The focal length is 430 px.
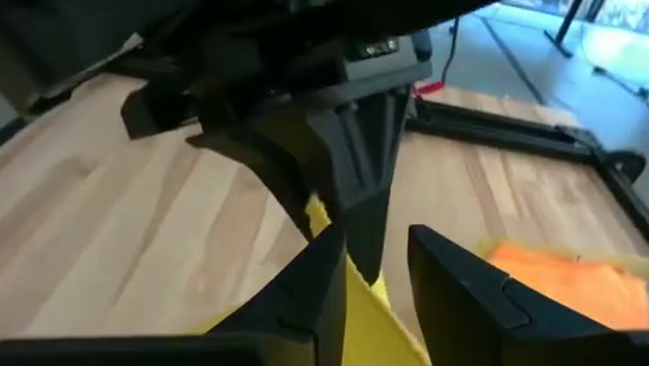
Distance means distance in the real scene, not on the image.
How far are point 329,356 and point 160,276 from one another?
12.52 inches

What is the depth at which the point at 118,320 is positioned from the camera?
1.050 feet

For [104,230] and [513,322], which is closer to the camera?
[513,322]

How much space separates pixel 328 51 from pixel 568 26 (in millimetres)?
4793

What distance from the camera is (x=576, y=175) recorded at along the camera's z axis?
1.935ft

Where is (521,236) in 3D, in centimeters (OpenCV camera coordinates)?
(21.9, 6.0, 46.4)

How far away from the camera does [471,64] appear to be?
3.19 metres

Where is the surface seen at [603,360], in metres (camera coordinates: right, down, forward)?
(0.027, 0.017, 0.040)

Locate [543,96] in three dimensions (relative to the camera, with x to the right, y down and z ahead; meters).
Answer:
(1.598, -0.631, 3.007)

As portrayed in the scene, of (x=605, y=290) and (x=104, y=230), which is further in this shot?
(x=104, y=230)

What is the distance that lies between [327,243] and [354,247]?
0.168ft

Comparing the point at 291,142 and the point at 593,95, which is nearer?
the point at 291,142

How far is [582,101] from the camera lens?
3077 mm

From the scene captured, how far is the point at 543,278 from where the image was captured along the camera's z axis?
0.34 metres

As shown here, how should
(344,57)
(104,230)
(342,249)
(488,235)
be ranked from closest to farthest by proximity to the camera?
(342,249), (344,57), (104,230), (488,235)

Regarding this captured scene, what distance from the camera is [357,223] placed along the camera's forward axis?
140 millimetres

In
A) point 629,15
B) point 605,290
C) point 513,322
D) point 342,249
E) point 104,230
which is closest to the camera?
point 513,322

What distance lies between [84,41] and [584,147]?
27.23 inches

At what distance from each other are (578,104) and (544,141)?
290.3cm

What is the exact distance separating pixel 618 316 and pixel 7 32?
408mm

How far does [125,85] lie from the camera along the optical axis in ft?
1.89

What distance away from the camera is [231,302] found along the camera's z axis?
34.6cm

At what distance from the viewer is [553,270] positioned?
0.35 metres
